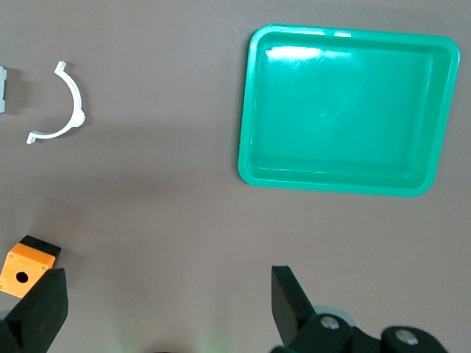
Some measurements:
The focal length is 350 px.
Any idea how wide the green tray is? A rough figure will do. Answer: 13 inches
